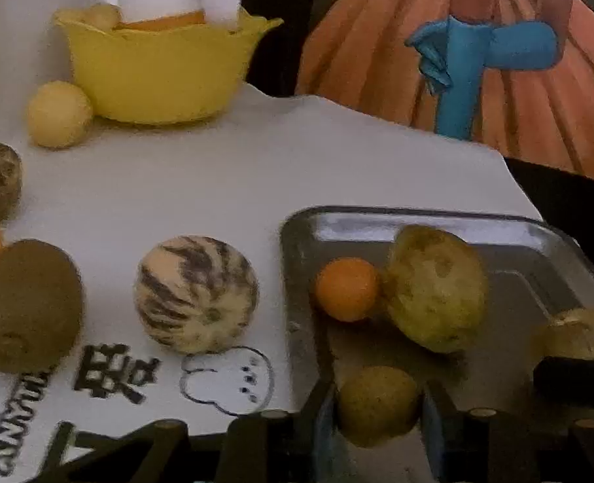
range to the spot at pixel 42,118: 35.0 centimeters
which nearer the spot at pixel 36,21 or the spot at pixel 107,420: The spot at pixel 107,420
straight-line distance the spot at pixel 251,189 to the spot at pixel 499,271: 18.3 centimeters
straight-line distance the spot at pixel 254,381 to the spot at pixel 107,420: 6.6 centimeters
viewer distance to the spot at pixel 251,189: 35.4 centimeters
